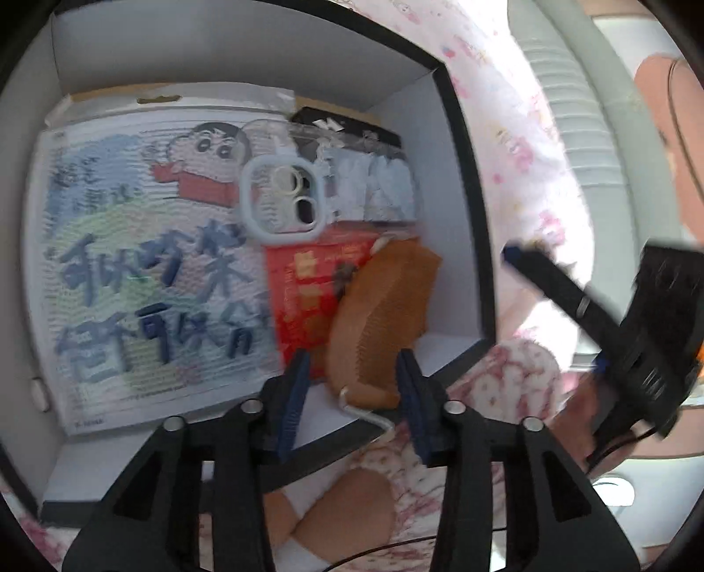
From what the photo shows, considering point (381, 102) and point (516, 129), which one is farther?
point (516, 129)

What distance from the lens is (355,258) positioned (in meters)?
0.187

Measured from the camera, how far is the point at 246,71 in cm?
12.9

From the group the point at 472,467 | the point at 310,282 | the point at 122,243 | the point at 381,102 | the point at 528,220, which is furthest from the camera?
the point at 528,220

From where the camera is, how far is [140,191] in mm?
103

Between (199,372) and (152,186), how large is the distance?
4.12 inches

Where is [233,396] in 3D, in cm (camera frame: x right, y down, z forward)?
(-6.9, 6.4, 14.1)

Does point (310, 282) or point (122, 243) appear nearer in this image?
point (122, 243)

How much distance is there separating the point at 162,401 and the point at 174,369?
0.021m

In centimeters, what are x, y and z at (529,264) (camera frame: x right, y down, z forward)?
(10.2, -1.4, 13.0)

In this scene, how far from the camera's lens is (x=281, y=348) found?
0.524 ft

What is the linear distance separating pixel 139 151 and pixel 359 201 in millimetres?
148

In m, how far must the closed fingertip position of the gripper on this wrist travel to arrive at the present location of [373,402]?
0.031

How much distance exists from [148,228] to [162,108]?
0.249 ft

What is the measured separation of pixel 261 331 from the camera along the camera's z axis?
0.497ft

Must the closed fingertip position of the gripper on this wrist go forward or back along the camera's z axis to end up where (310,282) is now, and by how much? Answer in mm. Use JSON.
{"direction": "forward", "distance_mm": 38}

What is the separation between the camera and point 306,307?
0.550 feet

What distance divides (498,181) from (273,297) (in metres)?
0.372

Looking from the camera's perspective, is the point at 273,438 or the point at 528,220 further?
the point at 528,220

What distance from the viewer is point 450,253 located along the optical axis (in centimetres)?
21.7

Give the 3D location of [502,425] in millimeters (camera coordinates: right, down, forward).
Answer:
(52, 47, 73)

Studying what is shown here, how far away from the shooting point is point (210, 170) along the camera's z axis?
126 millimetres

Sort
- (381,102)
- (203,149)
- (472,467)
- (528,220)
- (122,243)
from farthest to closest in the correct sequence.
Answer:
1. (528,220)
2. (381,102)
3. (203,149)
4. (122,243)
5. (472,467)

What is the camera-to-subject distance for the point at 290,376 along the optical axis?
0.325 ft

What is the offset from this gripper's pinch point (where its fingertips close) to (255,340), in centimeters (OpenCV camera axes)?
(-5.5, -0.4, 1.9)

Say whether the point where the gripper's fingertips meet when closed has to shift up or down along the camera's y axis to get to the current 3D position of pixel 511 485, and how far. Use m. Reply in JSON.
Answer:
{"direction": "down", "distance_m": 0.027}

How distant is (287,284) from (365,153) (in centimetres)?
11.3
